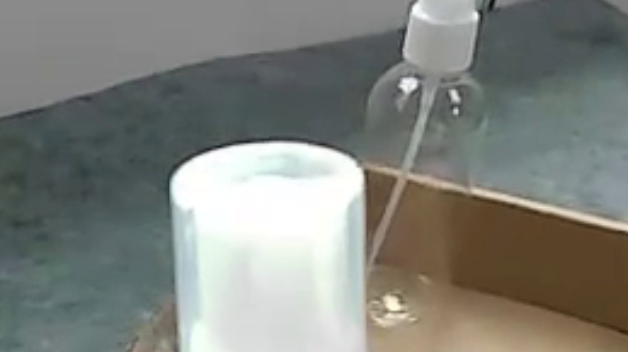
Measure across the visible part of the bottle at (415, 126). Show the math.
Actual size ~ 3.9 cm
Edge pixels: (367, 120), (478, 135)
Size in the image = sqrt((478 - 367)**2 + (135 - 120)**2) = 112 px
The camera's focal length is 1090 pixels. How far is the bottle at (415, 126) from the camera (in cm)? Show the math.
Distance from the camera = focal length * actual size / size in the image = 1090 * 3.9 / 112 = 38.0 cm
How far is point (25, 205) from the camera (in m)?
0.479
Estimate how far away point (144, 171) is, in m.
0.514
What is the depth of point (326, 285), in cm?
11.0
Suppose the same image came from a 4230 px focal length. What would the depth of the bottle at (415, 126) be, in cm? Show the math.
Distance from the camera = focal length * actual size / size in the image = 4230 * 3.9 / 112 = 147.3 cm
